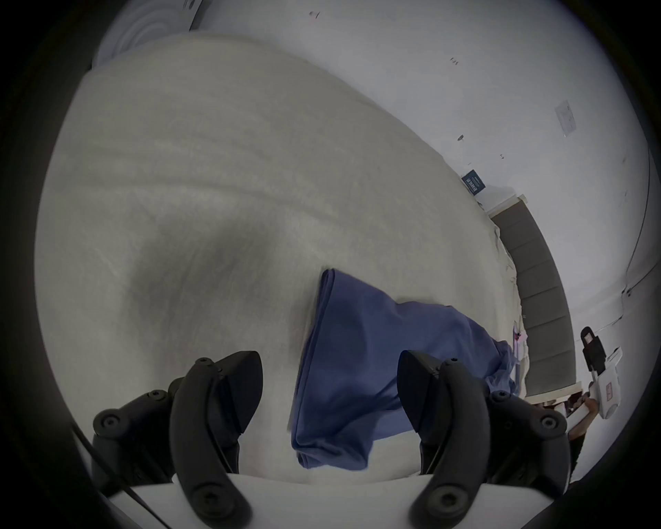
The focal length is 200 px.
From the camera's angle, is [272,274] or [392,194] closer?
[272,274]

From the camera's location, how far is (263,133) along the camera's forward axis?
0.196 m

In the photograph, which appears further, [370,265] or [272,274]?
[370,265]

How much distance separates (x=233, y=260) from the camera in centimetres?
13.2

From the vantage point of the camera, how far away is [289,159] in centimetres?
19.9

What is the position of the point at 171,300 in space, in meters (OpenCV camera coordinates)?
(-0.105, 0.023, 0.098)

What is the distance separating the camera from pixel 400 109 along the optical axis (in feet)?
2.404

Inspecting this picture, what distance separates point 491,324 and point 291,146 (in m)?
0.592

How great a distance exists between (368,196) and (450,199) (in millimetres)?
425

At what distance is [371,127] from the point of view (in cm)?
39.4

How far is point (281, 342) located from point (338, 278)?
0.073 m

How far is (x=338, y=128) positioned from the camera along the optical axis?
29.3cm

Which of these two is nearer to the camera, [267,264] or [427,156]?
[267,264]

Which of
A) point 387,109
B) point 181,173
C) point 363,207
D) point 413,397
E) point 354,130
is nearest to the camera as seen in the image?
point 413,397

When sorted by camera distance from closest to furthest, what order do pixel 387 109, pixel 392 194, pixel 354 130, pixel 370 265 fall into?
1. pixel 370 265
2. pixel 392 194
3. pixel 354 130
4. pixel 387 109

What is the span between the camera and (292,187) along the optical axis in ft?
0.613

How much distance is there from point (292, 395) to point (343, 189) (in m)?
0.221

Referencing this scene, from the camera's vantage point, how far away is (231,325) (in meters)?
0.116

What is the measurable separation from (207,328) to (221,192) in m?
0.112

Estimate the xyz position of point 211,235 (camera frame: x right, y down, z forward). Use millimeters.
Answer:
(-90, -22, 129)

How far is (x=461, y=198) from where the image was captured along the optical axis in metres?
0.637

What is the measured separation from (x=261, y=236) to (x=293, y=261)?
3.3 cm

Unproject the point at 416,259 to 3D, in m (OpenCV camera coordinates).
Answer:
(0.120, -0.009, 0.260)
